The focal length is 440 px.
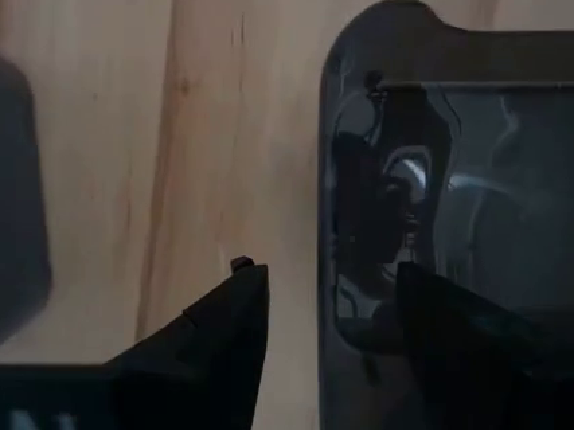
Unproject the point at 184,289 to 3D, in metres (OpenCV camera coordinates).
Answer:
(-0.049, 0.036, 0.210)

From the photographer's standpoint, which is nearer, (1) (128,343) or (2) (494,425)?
(2) (494,425)

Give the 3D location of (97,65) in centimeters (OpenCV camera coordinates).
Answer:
(-8.5, -6.8, 19.6)

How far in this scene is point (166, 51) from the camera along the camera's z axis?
0.196m

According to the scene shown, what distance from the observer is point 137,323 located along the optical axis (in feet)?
0.693

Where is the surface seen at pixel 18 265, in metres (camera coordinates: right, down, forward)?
(-0.114, 0.021, 0.186)

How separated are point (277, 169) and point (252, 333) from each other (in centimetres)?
12.9

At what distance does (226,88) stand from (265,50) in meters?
0.025

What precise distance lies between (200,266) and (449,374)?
14.9cm

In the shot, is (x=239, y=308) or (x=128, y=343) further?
(x=128, y=343)

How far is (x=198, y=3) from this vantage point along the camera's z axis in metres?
0.194

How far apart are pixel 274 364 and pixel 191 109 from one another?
0.129 meters

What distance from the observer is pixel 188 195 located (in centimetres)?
20.5

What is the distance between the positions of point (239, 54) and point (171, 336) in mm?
159

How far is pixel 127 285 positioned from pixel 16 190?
63 millimetres

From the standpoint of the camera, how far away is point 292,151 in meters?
0.203

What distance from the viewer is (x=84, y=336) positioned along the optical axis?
0.694 feet

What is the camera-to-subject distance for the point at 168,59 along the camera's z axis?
19.6cm

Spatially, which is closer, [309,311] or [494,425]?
[494,425]

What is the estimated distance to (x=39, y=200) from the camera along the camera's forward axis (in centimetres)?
20.1

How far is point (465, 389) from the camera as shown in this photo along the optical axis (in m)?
0.072
